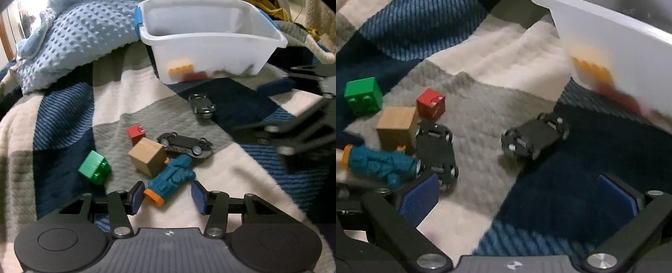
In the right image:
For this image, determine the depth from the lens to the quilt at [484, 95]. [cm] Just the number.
29.5
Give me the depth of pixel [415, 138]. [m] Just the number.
0.229
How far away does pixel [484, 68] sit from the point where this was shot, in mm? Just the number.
325
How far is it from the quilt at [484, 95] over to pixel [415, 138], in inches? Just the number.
3.7
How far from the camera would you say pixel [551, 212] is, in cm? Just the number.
19.1
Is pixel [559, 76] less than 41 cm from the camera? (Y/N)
Y
